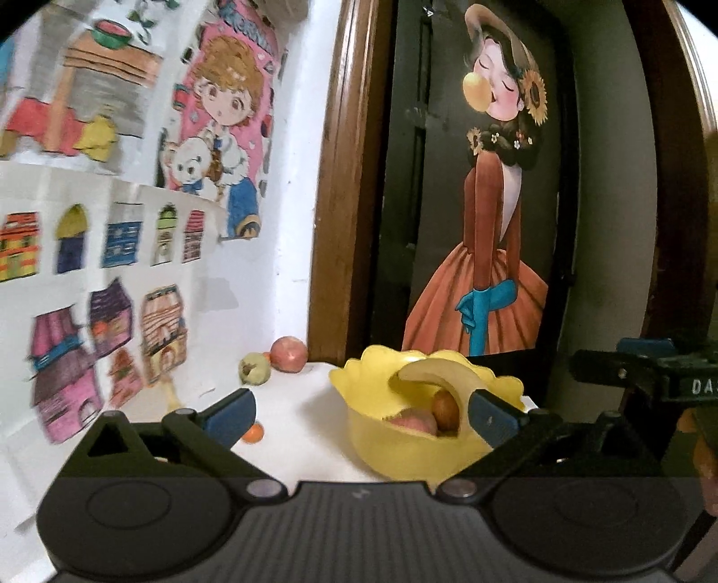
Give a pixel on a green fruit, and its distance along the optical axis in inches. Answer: (x=256, y=368), 20 inches
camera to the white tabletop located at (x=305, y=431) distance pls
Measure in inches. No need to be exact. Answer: 16
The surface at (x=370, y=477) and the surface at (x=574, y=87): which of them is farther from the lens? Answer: surface at (x=574, y=87)
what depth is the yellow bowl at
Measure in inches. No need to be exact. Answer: 11
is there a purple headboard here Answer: nope
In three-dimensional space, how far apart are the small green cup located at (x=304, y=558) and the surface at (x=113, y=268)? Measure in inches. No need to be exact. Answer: not in frame
